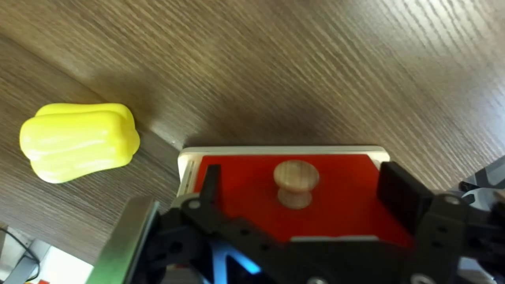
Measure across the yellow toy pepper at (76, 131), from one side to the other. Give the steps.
True size ≈ 4.6 cm
Opposite edges: (69, 103), (88, 173)
Size in the image = √((88 − 69)² + (173 − 103)²) = 73 px
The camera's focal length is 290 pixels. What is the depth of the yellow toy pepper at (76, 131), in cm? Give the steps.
Distance from the camera = focal length × true size / size in the image = 290 × 4.6 / 73 = 18.3 cm
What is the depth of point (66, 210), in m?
0.256
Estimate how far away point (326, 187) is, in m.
0.171
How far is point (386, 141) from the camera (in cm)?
21.0
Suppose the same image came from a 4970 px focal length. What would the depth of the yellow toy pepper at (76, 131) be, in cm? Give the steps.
Distance from the camera = focal length × true size / size in the image = 4970 × 4.6 / 73 = 313.2 cm
